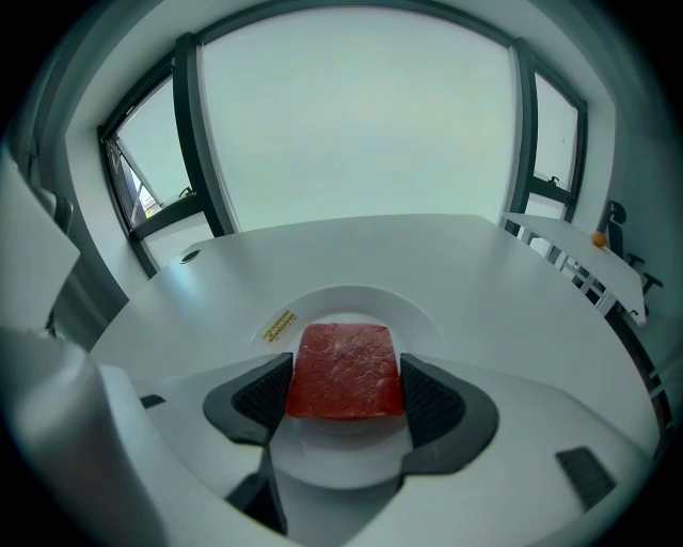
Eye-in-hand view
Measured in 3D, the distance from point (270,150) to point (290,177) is 15.4 centimeters.
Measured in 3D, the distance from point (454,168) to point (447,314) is 84.8 centimeters.
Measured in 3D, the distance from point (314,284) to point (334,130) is 68.8 centimeters.
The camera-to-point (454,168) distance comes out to 60.9 centimeters.
